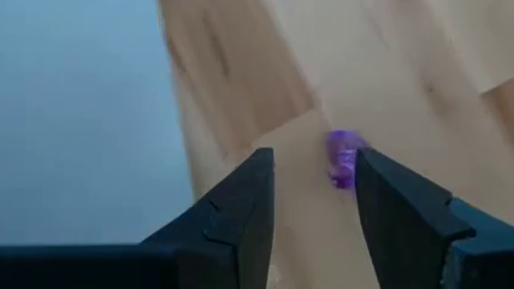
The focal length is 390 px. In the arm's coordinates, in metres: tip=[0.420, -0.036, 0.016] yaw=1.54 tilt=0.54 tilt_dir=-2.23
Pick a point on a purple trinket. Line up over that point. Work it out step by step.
Purple trinket: at (342, 160)
Going straight down, the gripper lands at: (341, 150)
Gap right in the image ≈ 0.000 m
Gap up in the image ≈ -0.003 m
Image right, in the arm's axes = (cos(yaw), sin(yaw)) = (cos(1.54), sin(1.54)) = (0.031, 1.000)
Image up, in the arm's axes = (-sin(yaw), cos(yaw)) = (-1.000, 0.031)
Move = gap right · image right + gap up · image up = 0.000 · (0.031, 1.000) + (-0.003) · (-1.000, 0.031) = (0.003, 0.000) m
Target = tip + move = (0.420, -0.036) + (0.003, 0.000) = (0.423, -0.036) m
Length of the move = √(0.003² + 0.000²) = 0.003 m
Lined up already (within 0.02 m)? 0.003 < 0.02, so yes
